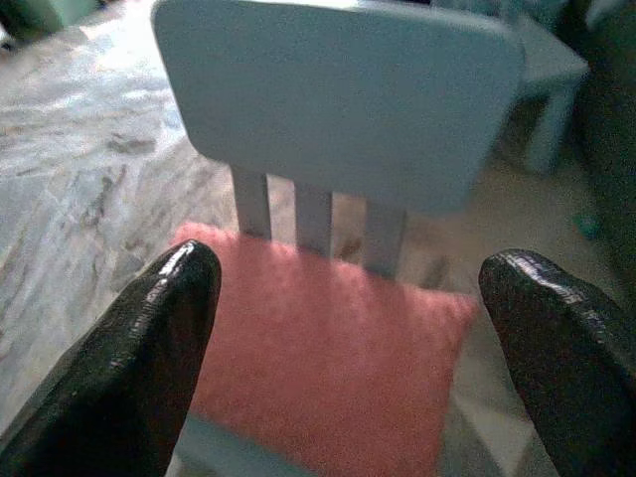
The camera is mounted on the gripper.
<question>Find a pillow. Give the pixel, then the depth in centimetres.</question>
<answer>(328,368), 41.4 centimeters</answer>
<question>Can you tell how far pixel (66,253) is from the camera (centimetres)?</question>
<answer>roughly 107.2 centimeters</answer>
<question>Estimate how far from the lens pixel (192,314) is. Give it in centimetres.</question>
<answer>roughly 8.1 centimeters</answer>
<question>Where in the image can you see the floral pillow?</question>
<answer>The camera can't see the floral pillow from here.</answer>
